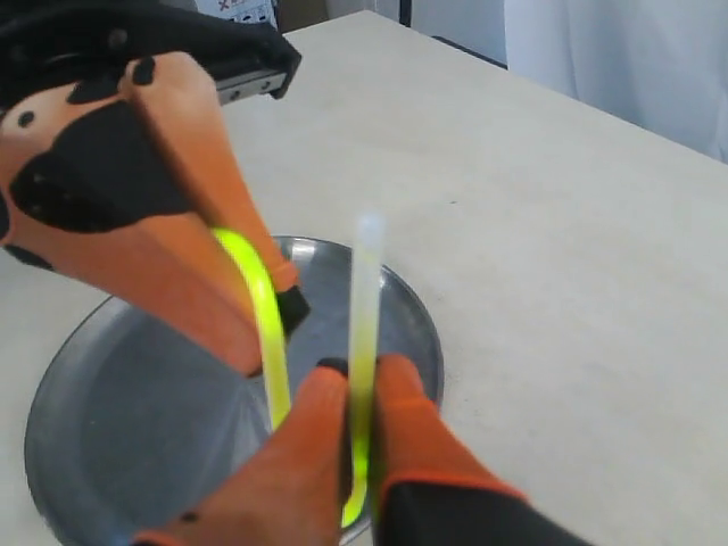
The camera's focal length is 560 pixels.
<question>What's the camera depth reading for the spot at (408, 465)? Give it in meters. Round it.</question>
<answer>0.08</answer>
<question>Give me the depth of the spot at (536, 386). Give it in meters. Round it.</question>
<answer>0.36</answer>
<question>Estimate the distance from the camera to the spot at (451, 245). Give it in meters. Round it.</question>
<answer>0.47</answer>
<question>Let me check the distance from the spot at (536, 386) to the spot at (451, 245). Give it in meters. Round it.</question>
<answer>0.15</answer>
<question>depth of the spot at (532, 231)
Give it in meters. Round it.</question>
<answer>0.48</answer>
<question>How far does the spot at (296, 504) lie from the point of view of this shot? Give it in meters. Round it.</question>
<answer>0.07</answer>
<question>the spot at (448, 220) or the spot at (365, 50) nearer to camera</question>
<answer>spot at (448, 220)</answer>
